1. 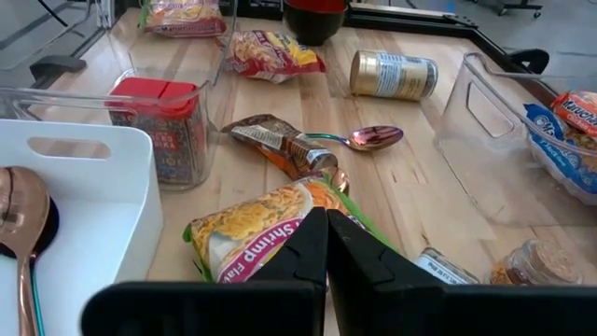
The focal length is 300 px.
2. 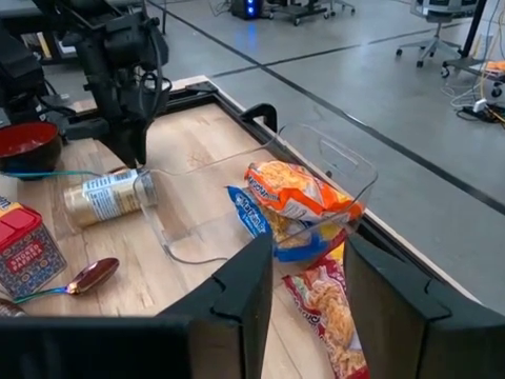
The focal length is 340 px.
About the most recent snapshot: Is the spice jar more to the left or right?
Left

